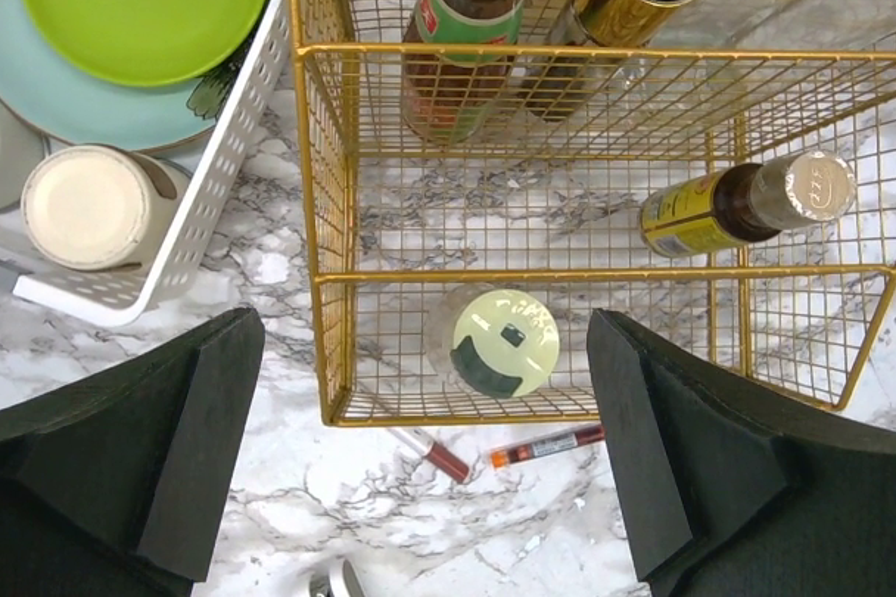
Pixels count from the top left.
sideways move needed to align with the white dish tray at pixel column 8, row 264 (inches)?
left 9
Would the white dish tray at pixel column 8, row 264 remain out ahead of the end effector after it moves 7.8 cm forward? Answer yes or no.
Yes.
